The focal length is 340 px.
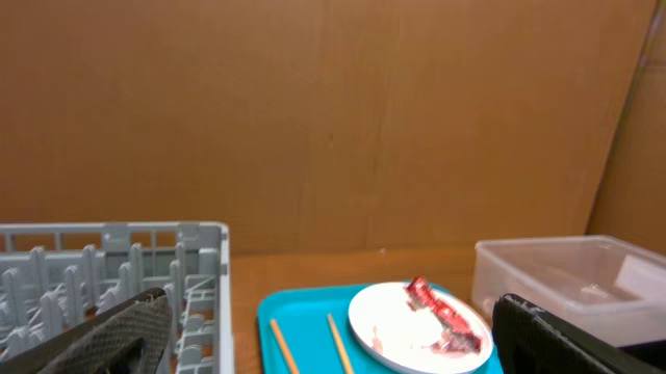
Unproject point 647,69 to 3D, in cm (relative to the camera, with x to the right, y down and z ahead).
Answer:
(78.5, -29.9, 83.8)

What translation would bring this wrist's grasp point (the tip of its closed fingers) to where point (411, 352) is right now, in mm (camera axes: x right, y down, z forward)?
(96, 167, 315)

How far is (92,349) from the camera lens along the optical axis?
6.5 cm

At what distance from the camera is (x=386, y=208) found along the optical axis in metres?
0.71

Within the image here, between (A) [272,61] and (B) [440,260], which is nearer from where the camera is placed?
(A) [272,61]

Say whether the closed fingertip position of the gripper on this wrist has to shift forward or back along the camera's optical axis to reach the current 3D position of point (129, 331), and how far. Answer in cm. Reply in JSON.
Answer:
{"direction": "back", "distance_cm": 1.9}

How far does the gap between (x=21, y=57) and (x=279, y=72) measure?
35.5cm

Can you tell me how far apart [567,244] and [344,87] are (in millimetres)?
497

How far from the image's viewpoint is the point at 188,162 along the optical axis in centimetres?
56.5

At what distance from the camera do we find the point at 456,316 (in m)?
0.45

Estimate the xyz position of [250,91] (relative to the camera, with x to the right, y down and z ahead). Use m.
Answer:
(-0.139, -0.160, 0.561)

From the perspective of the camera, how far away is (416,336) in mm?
419

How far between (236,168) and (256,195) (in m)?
0.06

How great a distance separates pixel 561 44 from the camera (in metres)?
0.73

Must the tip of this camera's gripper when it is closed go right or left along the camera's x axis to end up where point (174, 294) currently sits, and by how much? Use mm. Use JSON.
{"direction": "left", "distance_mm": 213}

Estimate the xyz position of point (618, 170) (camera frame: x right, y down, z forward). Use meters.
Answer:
(0.757, -0.046, 0.889)

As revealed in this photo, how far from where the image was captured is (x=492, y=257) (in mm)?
501

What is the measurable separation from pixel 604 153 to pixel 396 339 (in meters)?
0.82

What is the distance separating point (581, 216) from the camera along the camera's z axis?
2.992 ft

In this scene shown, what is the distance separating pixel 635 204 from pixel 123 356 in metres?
1.13

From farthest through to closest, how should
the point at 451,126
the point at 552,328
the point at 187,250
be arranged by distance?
the point at 451,126 → the point at 187,250 → the point at 552,328

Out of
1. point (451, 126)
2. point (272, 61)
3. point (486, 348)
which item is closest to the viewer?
point (486, 348)

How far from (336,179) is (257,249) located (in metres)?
0.20

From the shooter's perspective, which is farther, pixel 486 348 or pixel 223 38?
pixel 223 38

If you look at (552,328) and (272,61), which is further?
(272,61)

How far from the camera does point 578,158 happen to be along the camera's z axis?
2.771 feet

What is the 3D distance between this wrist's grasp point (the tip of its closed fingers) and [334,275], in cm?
51.3
